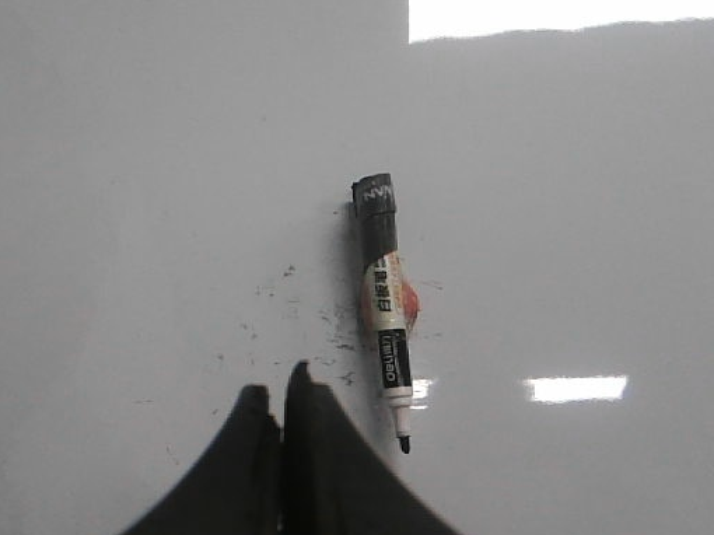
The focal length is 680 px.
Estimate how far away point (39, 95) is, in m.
0.40
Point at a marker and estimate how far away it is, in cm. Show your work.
Pixel: (385, 315)
Opposite edges: (364, 316), (404, 312)
Span in pixels = √((404 - 364)² + (316 - 312)²) = 40 px
Real span ≈ 2.1 cm
Distance from the camera = focal length × real span / span in pixels = 680 × 2.1 / 40 = 35.7 cm
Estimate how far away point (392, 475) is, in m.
0.09
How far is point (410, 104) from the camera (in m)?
0.39
